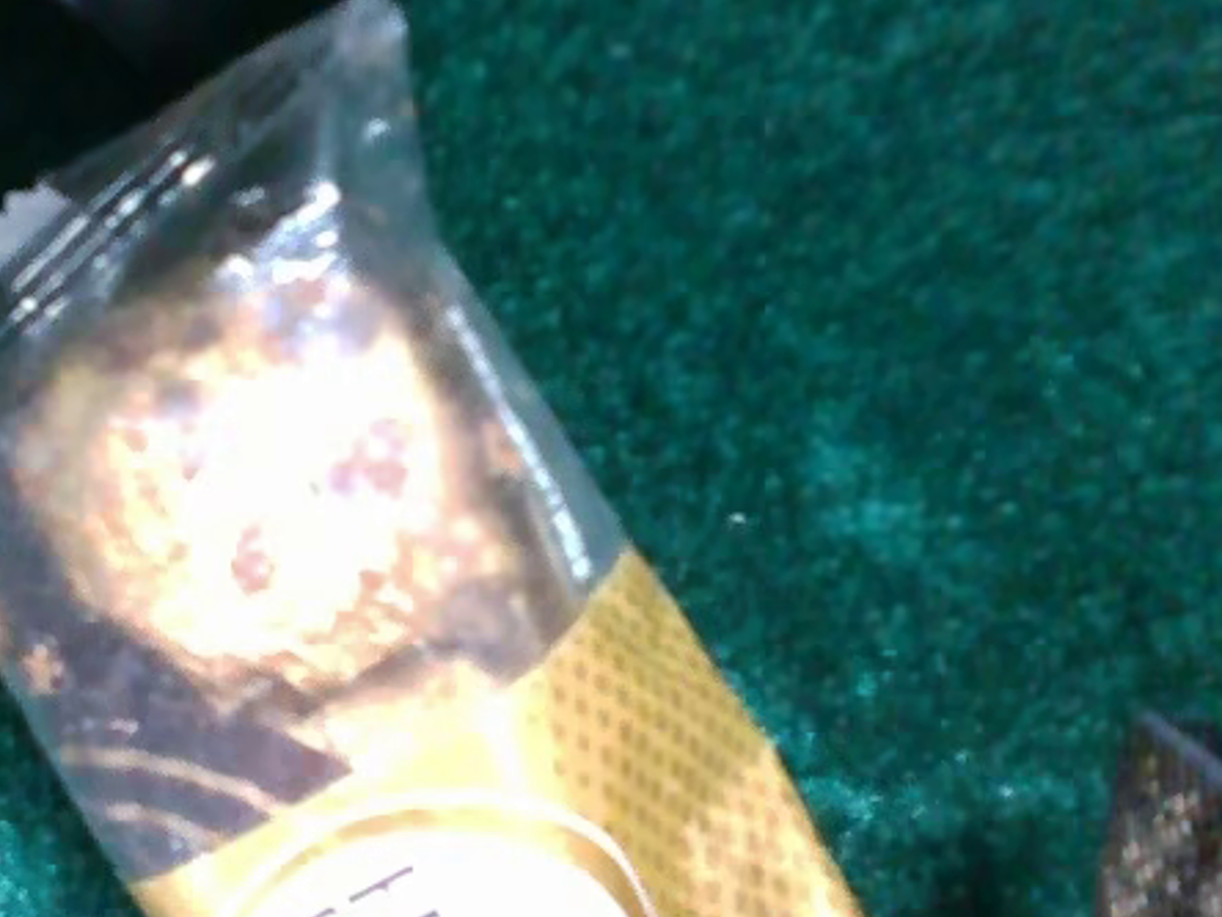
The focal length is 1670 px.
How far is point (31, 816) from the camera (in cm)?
14.1
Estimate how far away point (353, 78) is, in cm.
11.5
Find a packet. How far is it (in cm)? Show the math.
Pixel: (433, 797)
Edges: (90, 826), (628, 547)
Size in the image = sqrt((628 - 90)**2 + (826 - 547)**2) = 606 px
Physical size ~ 4.4 cm
Depth = focal length * physical size / size in the image = 1670 * 4.4 / 606 = 12.1 cm
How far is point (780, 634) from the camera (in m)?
0.145
